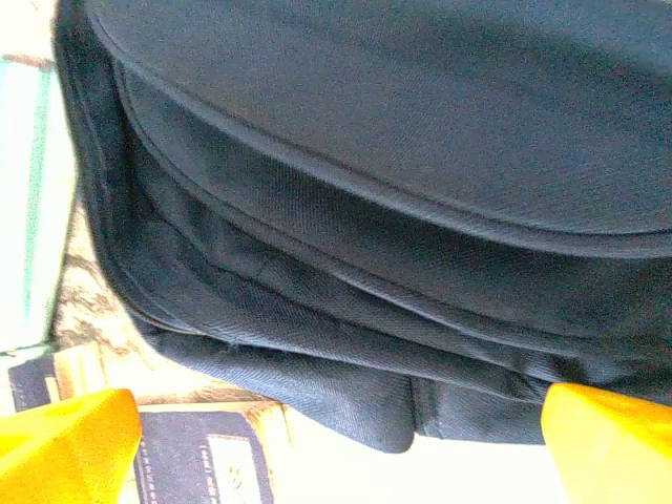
* **the navy cover seen at x=200, y=457 camera range (centimetres):** 23.8
* **pixel x=330, y=142 depth (centimetres):** 10.5
* **more remote of pixel x=164, y=488 and pixel x=557, y=426:** pixel x=164, y=488
* **pixel x=540, y=265 depth value (centimetres):** 9.6
